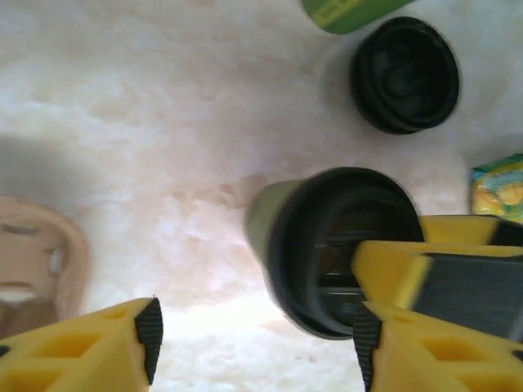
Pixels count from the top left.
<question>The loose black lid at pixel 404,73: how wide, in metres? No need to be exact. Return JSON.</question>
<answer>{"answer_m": 0.09}</answer>
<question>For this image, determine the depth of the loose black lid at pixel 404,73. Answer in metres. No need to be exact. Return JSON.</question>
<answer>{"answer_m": 0.26}</answer>
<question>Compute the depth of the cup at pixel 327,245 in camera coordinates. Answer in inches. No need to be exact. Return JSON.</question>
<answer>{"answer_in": 6}</answer>
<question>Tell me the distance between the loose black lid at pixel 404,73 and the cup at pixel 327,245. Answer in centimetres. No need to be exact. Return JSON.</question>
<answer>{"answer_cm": 19}</answer>
